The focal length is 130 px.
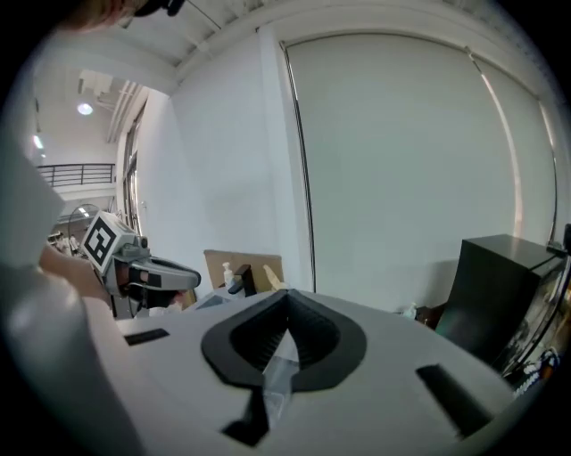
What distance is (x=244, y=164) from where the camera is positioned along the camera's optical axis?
0.686m

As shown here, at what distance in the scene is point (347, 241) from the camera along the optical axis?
74.1 centimetres

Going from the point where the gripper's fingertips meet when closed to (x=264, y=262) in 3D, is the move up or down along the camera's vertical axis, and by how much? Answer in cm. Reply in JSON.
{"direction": "down", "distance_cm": 14.5}

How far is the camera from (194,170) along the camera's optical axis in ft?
2.766

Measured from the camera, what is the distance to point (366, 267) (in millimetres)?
720

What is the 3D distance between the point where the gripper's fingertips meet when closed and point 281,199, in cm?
53.4

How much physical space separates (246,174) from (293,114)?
1.489 ft

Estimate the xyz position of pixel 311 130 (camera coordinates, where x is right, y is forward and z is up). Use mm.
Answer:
(151, 698, 560)

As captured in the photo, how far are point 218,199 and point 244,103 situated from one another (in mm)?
619

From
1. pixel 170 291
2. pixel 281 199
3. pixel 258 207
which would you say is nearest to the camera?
pixel 170 291

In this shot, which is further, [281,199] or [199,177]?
[199,177]

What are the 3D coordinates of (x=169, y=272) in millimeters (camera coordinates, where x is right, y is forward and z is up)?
(-170, 154, -71)

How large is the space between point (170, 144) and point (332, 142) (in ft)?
4.759

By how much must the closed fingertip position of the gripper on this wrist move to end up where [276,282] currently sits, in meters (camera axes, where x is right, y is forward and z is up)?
(-0.039, 0.463, -0.207)

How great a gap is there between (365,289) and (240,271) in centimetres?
76.1

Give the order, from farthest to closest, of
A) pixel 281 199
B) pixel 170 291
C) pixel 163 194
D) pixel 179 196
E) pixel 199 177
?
pixel 163 194, pixel 179 196, pixel 199 177, pixel 281 199, pixel 170 291

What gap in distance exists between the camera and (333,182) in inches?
28.09

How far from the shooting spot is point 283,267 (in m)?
0.664

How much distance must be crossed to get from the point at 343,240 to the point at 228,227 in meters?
0.687

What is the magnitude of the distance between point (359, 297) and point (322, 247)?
16.98 inches

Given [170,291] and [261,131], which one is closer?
[170,291]

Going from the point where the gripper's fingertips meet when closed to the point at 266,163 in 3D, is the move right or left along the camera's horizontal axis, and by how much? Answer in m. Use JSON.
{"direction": "left", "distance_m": 0.095}

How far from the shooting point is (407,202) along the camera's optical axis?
583 mm

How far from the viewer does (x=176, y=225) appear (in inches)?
40.56

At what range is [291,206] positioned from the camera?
60.0cm

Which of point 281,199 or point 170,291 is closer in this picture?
point 170,291

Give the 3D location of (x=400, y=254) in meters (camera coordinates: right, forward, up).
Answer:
(0.658, 0.635, -0.173)
